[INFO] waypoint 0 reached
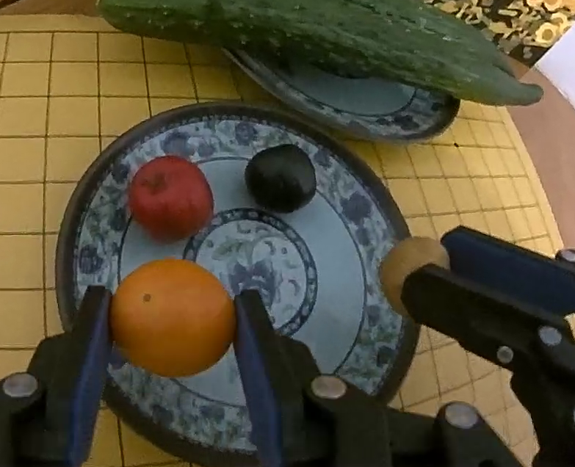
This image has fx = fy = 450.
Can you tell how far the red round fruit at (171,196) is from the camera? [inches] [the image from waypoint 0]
5.7in.
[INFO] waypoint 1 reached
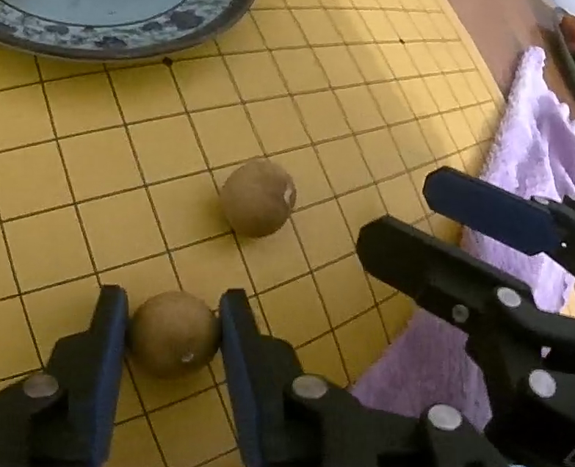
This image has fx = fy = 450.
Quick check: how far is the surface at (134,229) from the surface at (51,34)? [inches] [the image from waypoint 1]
2.9in.
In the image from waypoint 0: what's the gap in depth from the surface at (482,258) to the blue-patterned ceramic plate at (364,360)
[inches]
1.4in.
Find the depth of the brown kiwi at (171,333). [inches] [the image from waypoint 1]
4.3in.
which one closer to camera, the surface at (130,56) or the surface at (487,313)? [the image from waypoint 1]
The surface at (487,313).
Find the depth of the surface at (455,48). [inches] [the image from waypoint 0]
8.9in.
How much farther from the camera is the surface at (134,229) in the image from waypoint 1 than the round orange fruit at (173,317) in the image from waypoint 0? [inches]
1.1in.
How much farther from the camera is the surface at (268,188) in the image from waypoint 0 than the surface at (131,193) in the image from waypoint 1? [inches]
1.7in.
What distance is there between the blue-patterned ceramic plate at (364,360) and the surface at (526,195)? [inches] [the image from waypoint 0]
7.4in.
